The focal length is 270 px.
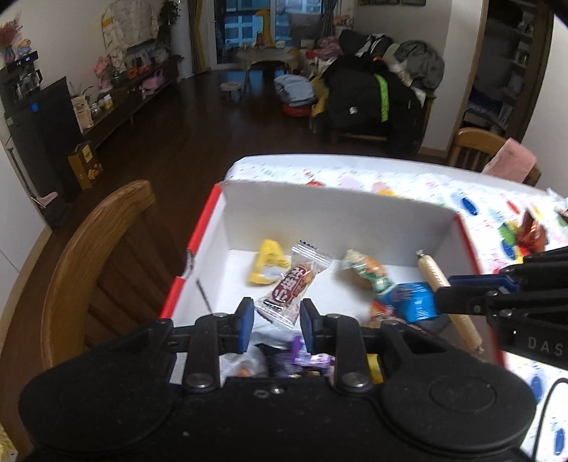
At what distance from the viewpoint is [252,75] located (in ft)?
10.716

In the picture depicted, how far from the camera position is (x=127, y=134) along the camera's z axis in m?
2.193

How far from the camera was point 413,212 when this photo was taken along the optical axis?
266 mm

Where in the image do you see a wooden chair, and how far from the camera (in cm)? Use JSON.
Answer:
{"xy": [99, 249], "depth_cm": 35.7}

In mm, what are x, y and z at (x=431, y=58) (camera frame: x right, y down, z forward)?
(1137, -1366, 1371)

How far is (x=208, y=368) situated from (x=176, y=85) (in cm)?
433.6

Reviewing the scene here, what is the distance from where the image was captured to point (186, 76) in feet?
11.498

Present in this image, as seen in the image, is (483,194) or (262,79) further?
(262,79)

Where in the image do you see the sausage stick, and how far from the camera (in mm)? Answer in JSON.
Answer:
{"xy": [435, 275], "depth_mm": 161}

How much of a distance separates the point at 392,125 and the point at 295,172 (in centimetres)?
162.1

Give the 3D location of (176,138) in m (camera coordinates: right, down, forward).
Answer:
(-0.891, -0.910, 2.071)

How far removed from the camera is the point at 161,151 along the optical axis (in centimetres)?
192.4

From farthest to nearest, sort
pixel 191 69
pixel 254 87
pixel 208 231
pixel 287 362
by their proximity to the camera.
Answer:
pixel 191 69 > pixel 254 87 > pixel 208 231 > pixel 287 362

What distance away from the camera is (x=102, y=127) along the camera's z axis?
1.823 meters

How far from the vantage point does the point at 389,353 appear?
73 millimetres

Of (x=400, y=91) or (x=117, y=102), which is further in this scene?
(x=117, y=102)

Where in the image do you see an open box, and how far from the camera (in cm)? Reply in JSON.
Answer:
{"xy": [320, 206], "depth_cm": 28.3}

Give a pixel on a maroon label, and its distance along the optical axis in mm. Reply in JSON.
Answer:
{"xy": [291, 284], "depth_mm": 160}

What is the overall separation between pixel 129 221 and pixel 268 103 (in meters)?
2.591

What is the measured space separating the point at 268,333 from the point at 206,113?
2.710 meters

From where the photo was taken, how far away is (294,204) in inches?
11.15
